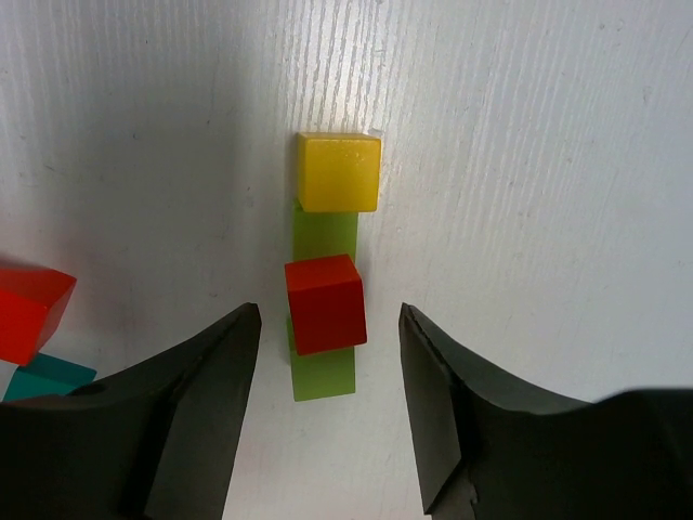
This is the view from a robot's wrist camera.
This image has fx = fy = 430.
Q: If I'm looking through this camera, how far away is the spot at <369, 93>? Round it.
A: ~15 centimeters
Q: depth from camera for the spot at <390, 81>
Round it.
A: ~15 centimeters
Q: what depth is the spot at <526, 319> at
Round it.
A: ~21 centimeters
